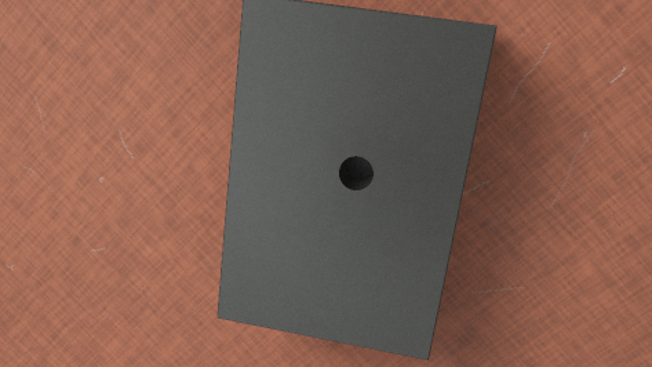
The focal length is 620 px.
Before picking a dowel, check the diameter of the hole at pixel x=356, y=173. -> 0.4 in
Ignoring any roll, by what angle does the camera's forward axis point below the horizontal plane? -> 74°
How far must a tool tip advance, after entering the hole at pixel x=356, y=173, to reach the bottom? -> 0.7 in
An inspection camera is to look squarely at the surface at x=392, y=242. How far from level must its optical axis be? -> 90°
